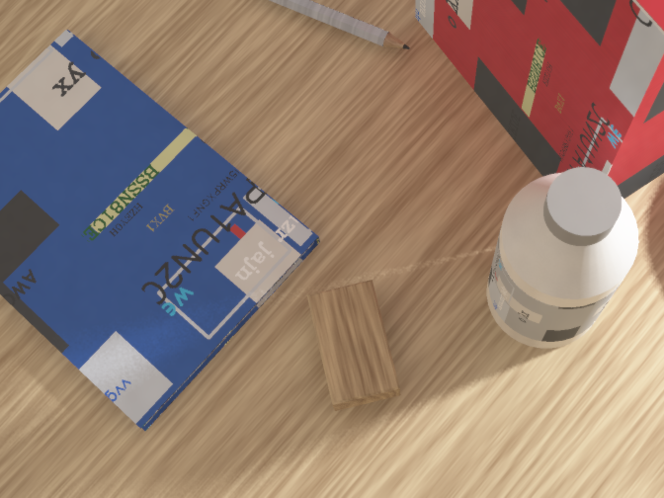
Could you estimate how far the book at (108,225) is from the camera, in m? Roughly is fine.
I'd say 0.57 meters.
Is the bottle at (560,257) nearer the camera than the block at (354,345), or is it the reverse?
The bottle, it seems.
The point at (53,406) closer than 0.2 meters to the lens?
no
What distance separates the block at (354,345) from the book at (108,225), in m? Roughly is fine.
Roughly 0.15 meters in a straight line.
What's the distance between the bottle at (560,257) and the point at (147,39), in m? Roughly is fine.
Estimated: 0.30 meters.
